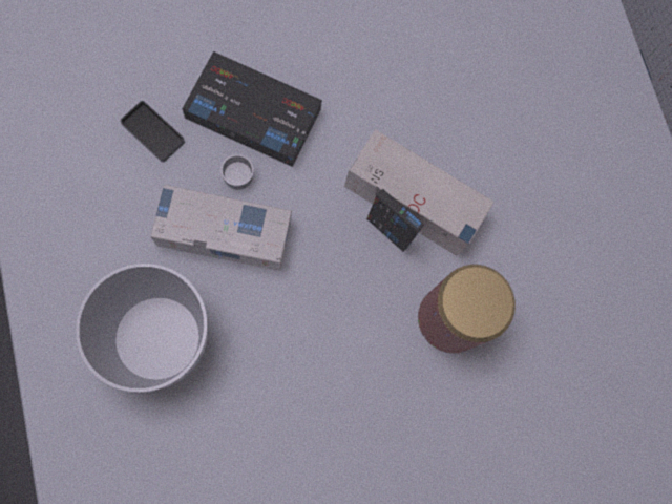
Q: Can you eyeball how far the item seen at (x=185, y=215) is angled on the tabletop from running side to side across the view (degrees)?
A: 11
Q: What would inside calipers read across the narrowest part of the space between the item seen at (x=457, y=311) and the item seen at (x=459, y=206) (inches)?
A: 1.3
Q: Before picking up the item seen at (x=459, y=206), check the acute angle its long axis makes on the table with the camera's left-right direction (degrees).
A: 32
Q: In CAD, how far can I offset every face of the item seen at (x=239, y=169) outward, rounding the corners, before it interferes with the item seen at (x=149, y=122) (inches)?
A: 2.1
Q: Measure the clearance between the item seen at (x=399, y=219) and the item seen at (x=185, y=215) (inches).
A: 3.2
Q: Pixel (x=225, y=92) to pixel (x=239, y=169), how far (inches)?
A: 3.3
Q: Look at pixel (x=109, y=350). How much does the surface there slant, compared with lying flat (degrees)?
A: 76
